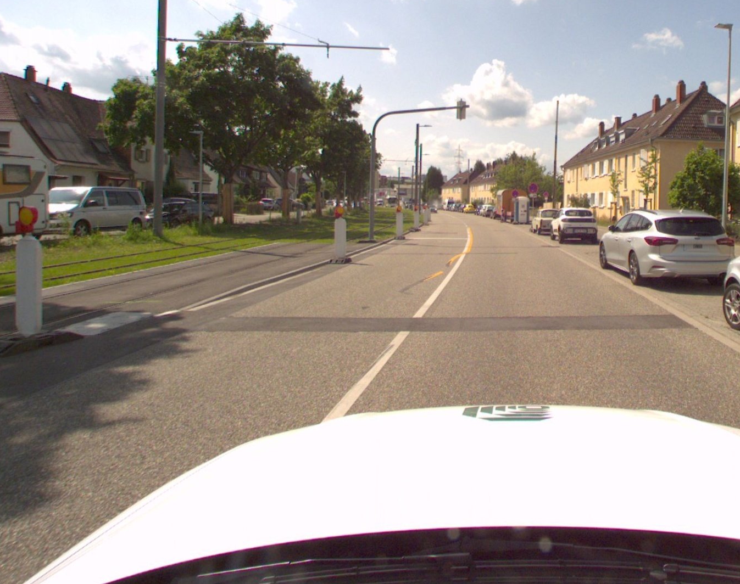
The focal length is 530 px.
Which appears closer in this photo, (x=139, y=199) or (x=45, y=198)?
(x=45, y=198)

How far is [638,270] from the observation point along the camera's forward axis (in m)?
9.21

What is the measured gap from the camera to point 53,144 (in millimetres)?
40520

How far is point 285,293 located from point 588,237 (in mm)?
14511

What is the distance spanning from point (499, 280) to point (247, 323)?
17.0ft

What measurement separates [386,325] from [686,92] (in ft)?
127

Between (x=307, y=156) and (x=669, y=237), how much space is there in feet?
127

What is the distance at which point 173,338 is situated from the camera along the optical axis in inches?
282

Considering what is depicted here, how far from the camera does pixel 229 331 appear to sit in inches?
291

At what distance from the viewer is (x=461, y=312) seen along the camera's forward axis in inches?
303

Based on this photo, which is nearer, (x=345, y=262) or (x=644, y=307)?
(x=644, y=307)

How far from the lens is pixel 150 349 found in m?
6.65

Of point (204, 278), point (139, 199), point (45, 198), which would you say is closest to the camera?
point (204, 278)

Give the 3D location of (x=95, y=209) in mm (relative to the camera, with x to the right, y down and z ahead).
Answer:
(-9800, -3231, 22697)

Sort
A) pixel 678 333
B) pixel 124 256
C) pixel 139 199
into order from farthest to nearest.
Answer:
pixel 139 199 → pixel 124 256 → pixel 678 333

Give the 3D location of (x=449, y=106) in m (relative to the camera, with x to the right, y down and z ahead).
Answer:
(3.29, -7.53, 21.22)

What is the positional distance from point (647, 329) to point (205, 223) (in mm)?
22720

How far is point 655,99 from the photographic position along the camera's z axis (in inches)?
1564

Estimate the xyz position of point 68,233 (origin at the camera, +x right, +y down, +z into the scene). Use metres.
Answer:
(-9.52, -2.11, 20.43)

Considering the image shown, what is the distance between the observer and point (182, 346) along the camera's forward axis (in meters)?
6.72

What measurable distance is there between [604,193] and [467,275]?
127ft

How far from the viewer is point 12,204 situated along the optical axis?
18.7m

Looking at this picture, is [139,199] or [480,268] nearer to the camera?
[480,268]
